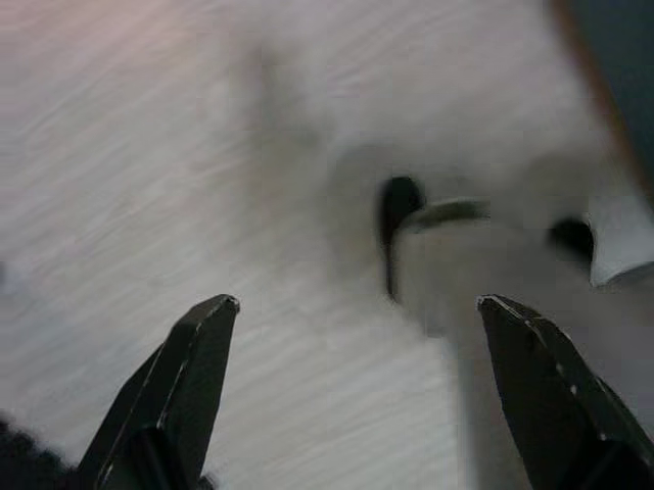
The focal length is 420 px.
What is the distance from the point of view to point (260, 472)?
737 millimetres

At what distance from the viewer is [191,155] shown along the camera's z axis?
0.61m

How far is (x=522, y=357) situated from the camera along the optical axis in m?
0.09

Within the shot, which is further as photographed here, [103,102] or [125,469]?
[103,102]

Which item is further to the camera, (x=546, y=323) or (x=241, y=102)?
(x=241, y=102)

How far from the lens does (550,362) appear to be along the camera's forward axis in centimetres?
8.0

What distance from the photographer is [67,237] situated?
0.65m

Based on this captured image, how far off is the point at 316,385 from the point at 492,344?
623mm

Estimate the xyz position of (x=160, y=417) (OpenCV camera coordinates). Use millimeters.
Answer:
(-28, 28, 67)

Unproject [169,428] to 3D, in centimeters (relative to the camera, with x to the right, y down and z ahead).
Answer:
(-2.7, 3.1, 6.8)

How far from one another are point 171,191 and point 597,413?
63.3cm

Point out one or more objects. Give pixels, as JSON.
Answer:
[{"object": "pale wood floor", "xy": [153, 153]}]

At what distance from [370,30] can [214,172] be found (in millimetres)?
299

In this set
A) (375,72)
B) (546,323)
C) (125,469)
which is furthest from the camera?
(375,72)

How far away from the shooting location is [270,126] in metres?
0.60

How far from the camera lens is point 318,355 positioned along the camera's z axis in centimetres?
68.1

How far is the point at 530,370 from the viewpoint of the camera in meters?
0.09

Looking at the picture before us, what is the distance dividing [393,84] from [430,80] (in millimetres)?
52
